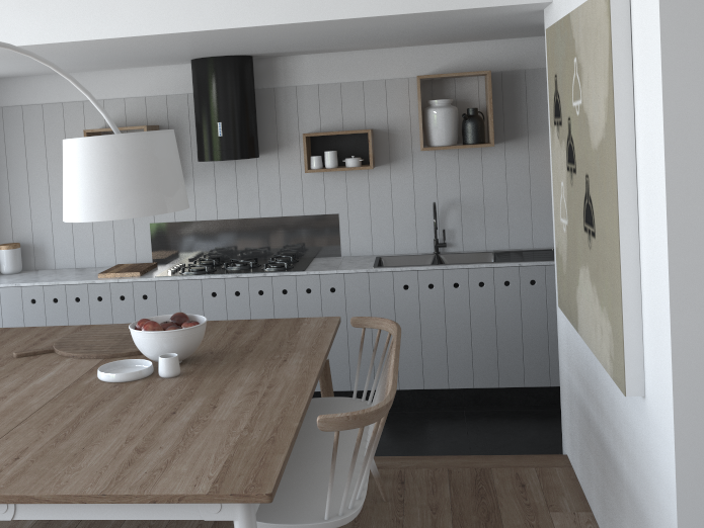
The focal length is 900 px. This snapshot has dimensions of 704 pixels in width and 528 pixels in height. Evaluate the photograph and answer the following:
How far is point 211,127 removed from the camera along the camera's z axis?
5.71 meters

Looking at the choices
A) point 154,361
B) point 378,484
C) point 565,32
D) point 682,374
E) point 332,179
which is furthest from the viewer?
point 332,179

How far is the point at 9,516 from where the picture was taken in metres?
2.45

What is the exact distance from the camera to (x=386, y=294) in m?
5.64

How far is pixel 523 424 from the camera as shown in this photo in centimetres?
537

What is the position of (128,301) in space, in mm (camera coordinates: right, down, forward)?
(-1453, 248, 5772)

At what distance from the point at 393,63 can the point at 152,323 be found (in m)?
3.11

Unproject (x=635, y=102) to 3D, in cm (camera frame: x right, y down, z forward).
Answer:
(82, -47, 263)

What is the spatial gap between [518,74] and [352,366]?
2.20 meters

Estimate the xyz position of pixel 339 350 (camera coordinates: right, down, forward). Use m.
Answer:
(-0.08, 0.54, 5.72)

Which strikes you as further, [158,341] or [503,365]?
[503,365]

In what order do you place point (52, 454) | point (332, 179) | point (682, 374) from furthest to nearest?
point (332, 179) > point (52, 454) > point (682, 374)

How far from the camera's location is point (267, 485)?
2.36m

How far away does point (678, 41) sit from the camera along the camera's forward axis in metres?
2.32

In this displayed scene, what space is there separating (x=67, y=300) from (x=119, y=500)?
12.2ft

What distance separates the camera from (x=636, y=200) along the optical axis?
2.69 m

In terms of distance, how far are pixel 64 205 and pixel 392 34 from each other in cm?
257

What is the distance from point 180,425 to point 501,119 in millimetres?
3773

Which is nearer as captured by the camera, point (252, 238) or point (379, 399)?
point (379, 399)

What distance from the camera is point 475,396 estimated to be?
570 centimetres

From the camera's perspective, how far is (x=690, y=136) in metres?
2.36

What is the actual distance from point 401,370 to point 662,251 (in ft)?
11.1
